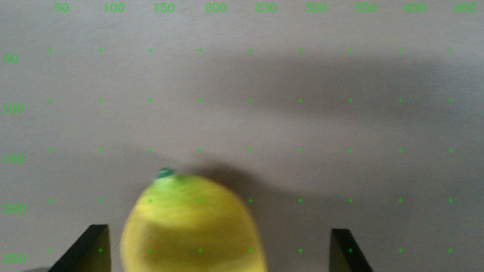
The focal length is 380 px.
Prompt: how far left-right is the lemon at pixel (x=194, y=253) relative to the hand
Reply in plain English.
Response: My estimate is 1cm left.

